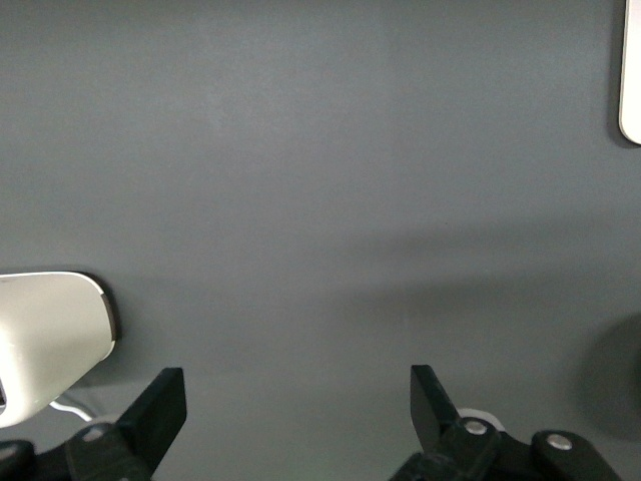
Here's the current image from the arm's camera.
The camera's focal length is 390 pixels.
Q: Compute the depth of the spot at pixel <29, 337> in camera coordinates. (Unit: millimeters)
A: About 399mm.
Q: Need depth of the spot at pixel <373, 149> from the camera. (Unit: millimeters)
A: About 478mm.
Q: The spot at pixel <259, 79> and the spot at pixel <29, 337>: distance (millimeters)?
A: About 378mm.
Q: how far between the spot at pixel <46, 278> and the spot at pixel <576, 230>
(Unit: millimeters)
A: About 688mm.
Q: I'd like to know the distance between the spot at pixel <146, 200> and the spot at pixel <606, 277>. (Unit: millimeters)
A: About 609mm.
